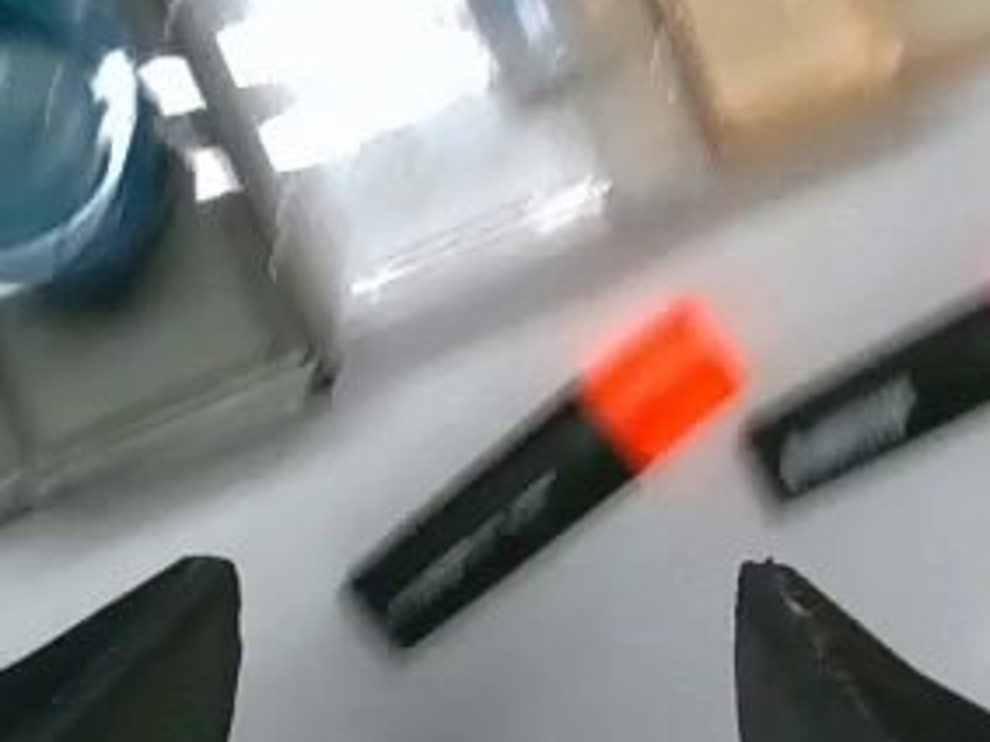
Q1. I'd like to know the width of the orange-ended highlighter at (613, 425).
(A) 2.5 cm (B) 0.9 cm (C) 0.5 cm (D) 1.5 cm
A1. (A) 2.5 cm

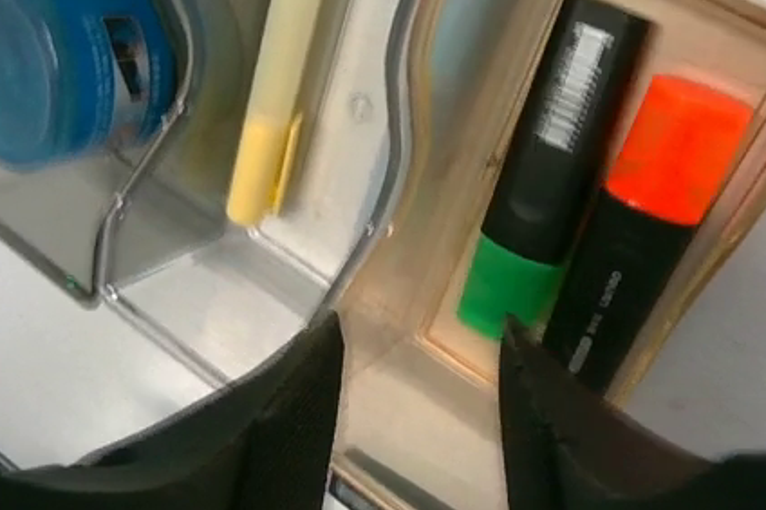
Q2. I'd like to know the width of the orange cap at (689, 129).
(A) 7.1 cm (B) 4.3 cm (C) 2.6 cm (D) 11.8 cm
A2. (C) 2.6 cm

